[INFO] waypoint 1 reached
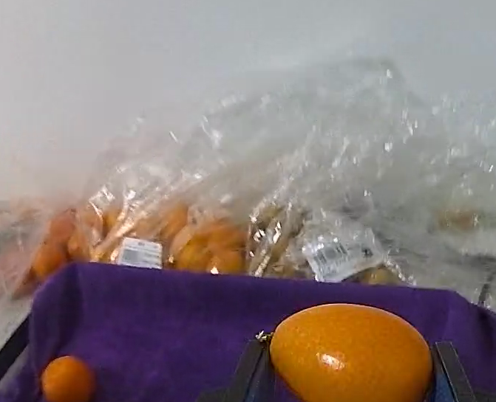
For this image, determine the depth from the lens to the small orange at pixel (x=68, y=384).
Around 27.5 cm
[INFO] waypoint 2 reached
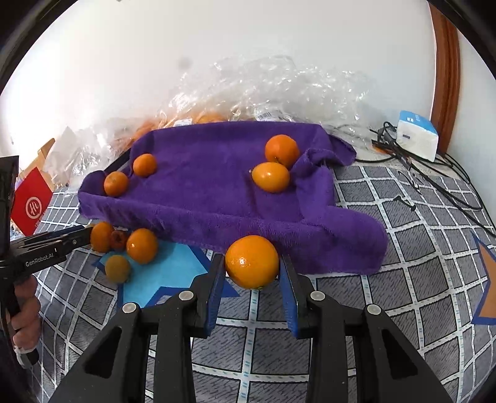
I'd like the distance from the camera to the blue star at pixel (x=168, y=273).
Around 14.9 cm
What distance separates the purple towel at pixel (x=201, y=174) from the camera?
Around 24.2 cm
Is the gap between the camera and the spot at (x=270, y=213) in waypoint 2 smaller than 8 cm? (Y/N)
N
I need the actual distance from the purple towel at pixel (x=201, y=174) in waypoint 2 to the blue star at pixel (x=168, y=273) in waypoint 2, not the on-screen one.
Around 13.8 cm
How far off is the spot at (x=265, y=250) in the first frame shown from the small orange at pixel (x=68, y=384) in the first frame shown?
Around 17.8 cm
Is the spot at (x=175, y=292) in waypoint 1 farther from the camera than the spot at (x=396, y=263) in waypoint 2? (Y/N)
Y
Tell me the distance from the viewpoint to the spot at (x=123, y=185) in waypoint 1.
Around 42.6 cm
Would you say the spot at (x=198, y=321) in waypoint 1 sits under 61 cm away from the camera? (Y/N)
Y
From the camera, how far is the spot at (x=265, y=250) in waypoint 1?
Around 34.9 cm
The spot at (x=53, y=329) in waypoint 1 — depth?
Around 34.5 cm
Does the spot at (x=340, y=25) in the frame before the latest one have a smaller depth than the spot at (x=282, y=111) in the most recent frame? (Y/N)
N
